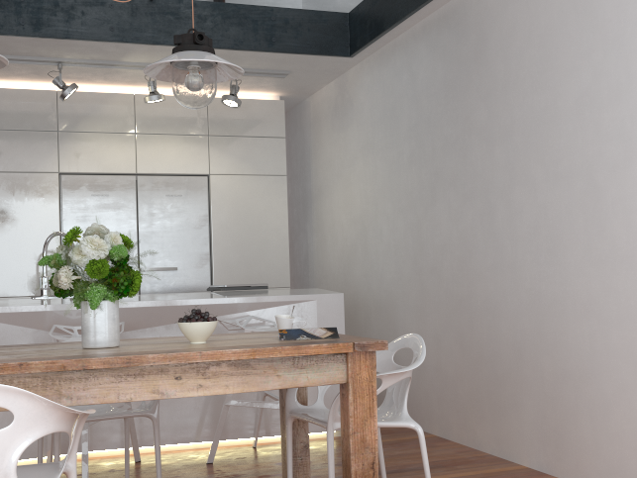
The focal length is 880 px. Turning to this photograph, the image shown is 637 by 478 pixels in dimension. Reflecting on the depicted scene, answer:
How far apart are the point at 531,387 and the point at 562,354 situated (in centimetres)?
32

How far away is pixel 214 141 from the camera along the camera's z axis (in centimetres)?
703

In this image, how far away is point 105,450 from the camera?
4952mm

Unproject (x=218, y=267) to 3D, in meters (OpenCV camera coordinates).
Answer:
(-0.79, 0.23, 6.98)

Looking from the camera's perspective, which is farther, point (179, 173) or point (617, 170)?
point (179, 173)

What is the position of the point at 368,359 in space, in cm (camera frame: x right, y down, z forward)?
(17, 42, 301)

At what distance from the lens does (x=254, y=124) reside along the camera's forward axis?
281 inches

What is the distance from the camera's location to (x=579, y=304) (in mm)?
3825

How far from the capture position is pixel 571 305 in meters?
3.88

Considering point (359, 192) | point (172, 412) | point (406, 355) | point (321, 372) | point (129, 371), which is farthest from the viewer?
point (359, 192)

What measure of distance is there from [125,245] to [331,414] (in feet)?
3.20

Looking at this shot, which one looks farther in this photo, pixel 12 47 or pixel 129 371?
pixel 12 47

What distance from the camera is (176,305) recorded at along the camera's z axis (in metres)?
4.95

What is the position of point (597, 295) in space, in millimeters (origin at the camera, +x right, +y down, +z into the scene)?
(1192, 241, 3696)

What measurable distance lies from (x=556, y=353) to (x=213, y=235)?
11.8 ft

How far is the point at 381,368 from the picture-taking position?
374 cm

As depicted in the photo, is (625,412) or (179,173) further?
(179,173)

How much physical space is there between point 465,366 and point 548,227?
1135 millimetres

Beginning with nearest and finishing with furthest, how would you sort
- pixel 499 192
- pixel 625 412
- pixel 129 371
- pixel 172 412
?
pixel 129 371
pixel 625 412
pixel 499 192
pixel 172 412

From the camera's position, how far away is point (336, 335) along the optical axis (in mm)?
3228

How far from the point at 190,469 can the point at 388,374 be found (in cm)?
164

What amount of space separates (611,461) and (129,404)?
2483mm

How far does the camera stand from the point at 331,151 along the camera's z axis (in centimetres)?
693
